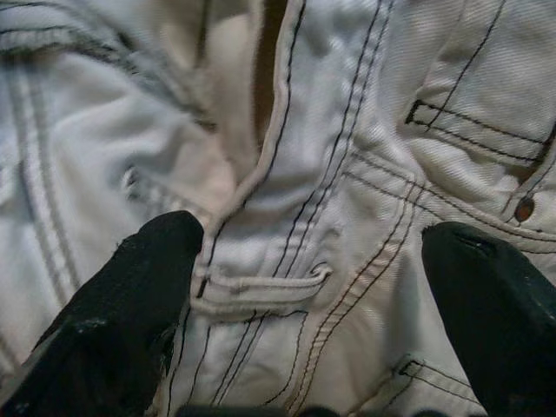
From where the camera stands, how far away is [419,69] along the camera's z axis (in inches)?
3.98

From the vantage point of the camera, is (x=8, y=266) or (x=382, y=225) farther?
(x=382, y=225)

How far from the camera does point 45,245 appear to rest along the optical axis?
0.311ft

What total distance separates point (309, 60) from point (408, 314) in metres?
0.089

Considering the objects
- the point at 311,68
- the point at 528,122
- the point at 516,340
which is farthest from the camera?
the point at 528,122

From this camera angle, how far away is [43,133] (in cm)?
9.6

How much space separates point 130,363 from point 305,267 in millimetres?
58

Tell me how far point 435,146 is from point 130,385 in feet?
0.346

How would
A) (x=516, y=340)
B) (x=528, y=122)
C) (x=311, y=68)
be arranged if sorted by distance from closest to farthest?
(x=516, y=340)
(x=311, y=68)
(x=528, y=122)

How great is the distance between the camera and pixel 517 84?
0.343ft

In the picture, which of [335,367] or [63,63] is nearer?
[63,63]

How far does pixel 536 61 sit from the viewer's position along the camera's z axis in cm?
10.6

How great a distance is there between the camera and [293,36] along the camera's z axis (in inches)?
2.87

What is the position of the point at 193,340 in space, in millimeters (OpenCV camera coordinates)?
(-25, 38, 98)

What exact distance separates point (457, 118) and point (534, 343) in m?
0.073

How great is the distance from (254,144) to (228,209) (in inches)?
0.71

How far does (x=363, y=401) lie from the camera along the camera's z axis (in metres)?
0.124

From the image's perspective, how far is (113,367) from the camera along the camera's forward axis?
2.37 inches

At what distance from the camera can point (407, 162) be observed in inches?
4.37

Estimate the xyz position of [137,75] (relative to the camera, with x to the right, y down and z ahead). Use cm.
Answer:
(-4.3, -3.9, 10.3)

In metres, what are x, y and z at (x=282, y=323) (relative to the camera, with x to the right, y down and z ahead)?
(0.000, 0.038, 0.116)

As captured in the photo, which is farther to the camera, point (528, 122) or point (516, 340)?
point (528, 122)

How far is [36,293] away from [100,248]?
1.9 cm
